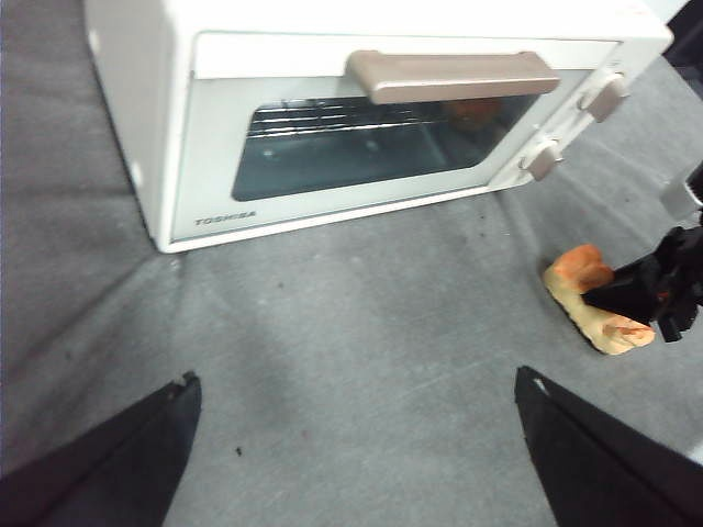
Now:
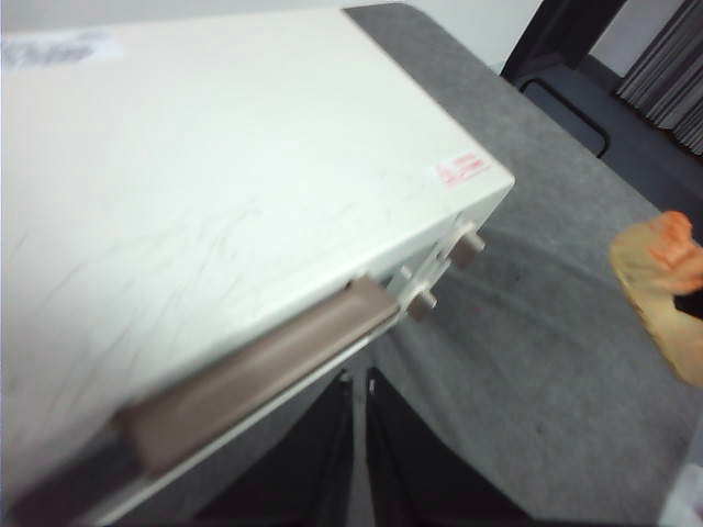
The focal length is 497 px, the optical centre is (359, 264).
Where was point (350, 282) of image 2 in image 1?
[523, 52]
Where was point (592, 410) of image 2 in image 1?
hidden
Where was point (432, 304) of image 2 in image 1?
[557, 159]
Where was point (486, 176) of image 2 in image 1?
[647, 23]
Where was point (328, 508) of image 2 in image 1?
on the gripper
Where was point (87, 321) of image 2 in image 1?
out of view
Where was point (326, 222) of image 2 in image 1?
out of view
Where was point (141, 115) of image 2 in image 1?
out of view
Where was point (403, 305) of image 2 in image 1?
[528, 158]
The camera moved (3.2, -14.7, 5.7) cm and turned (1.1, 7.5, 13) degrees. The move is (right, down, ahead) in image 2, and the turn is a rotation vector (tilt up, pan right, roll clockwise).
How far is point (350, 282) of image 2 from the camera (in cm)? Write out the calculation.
Same point in image 1: (523, 52)
Lens distortion: small
Corrected for the turn = (523, 52) rotated by (-1.1, -7.5, -13) degrees = (405, 46)
Shift in y = 46 − 282 = -236 px
Pixels from centre = 46 − 264 = -218 px
Depth = (focal length × move down − pixels from centre × move ahead) / shift = (497 × (-14.7) − (-218) × 5.7) / (-236) = (-7305.9 − (-1242.6)) / (-236) = -6063.3 / (-236) = 25.7 cm
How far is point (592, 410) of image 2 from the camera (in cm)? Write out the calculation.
Same point in image 1: hidden, so can't triangulate
Depth ≈ 51.5 cm
